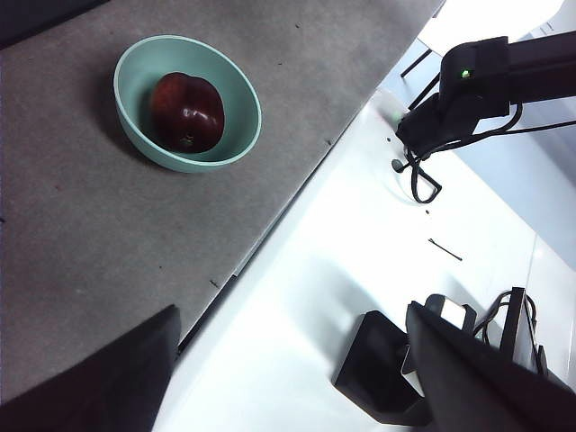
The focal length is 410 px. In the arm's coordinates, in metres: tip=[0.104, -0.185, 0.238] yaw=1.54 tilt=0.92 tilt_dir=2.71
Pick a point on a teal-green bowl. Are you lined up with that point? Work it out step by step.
Teal-green bowl: at (157, 56)
Spot straight below the gripper: (162, 379)
Offset right in the image ≈ -0.047 m
Offset up in the image ≈ 0.260 m
Image right, in the arm's axes = (cos(yaw), sin(yaw)) = (cos(1.54), sin(1.54)) = (0.031, 1.000)
Image up, in the arm's axes = (-sin(yaw), cos(yaw)) = (-1.000, 0.031)
Move = offset right * image right + offset up * image up = -0.047 * (0.031, 1.000) + 0.260 * (-1.000, 0.031) = (-0.261, -0.039) m
Target = tip + move = (0.104, -0.185) + (-0.261, -0.039) = (-0.157, -0.224) m
Length of the move = sqrt((-0.261)^2 + (-0.039)^2) = 0.264 m
Lined up (within 0.02 m)? 0.264 >= 0.02, so no
